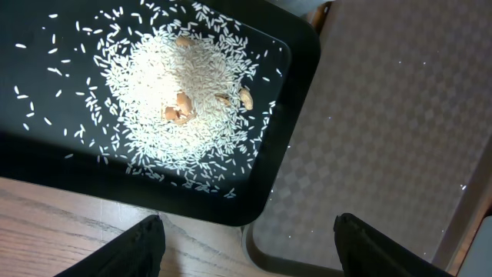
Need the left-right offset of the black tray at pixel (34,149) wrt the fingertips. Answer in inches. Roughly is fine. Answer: Left by 7 inches
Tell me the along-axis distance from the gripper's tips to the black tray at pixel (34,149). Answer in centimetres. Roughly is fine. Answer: 11 centimetres
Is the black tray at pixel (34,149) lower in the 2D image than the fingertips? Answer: No
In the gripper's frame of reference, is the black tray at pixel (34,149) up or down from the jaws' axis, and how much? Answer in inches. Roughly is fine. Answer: Down by 1 inch
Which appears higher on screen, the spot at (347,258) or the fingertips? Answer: The fingertips
